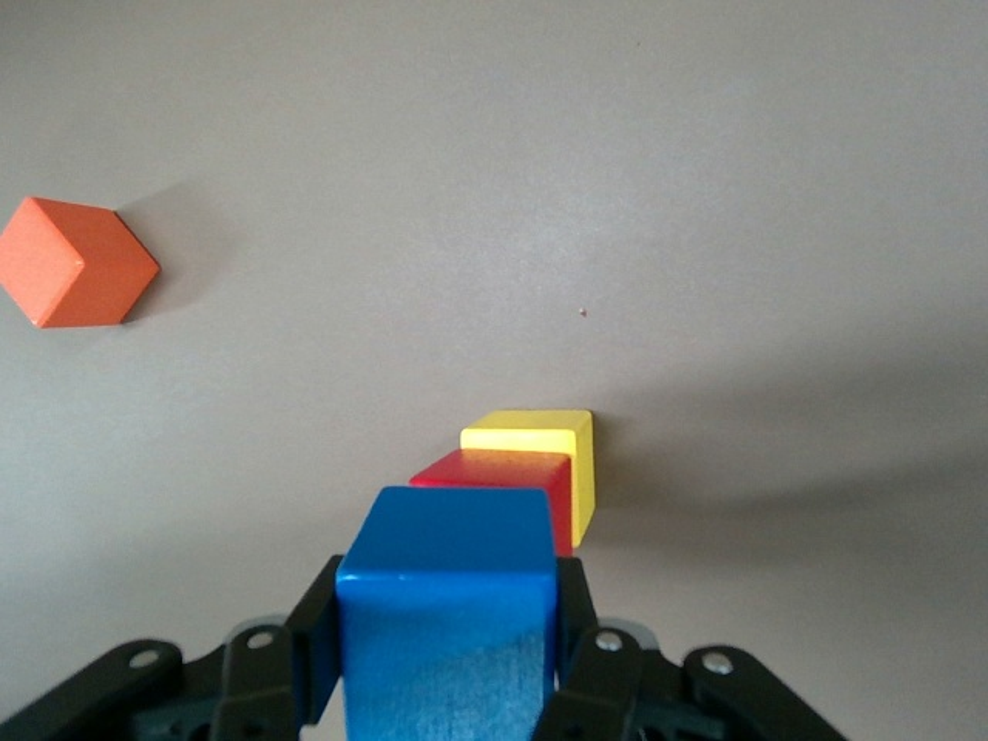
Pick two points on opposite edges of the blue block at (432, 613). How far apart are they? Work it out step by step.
Physical size ≈ 4.6 cm
Opposite edges: (340, 613), (554, 613)
Size in the image = 554 - 340 = 214 px
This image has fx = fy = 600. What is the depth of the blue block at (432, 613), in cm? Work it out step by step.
Depth = focal length · physical size / size in the image = 600 · 4.6 / 214 = 12.9 cm
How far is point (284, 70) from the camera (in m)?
0.312
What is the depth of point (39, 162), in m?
0.366
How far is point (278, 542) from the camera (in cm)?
34.5
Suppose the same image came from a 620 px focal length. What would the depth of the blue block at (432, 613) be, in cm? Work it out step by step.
Depth = focal length · physical size / size in the image = 620 · 4.6 / 214 = 13.3 cm
